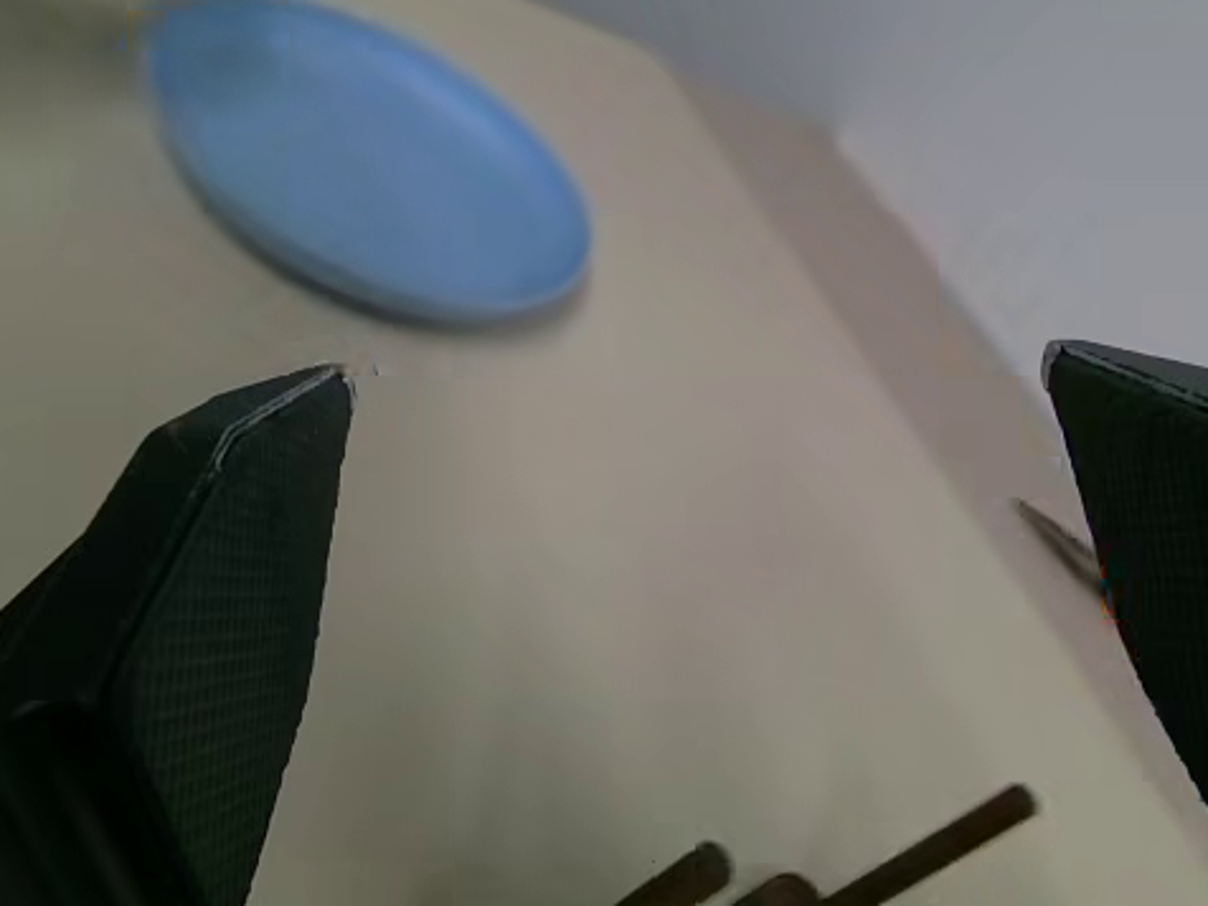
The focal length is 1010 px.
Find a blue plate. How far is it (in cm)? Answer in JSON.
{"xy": [402, 130], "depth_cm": 46.3}
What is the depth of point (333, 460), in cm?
9.7
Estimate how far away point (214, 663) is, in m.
0.07
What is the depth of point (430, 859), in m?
0.23
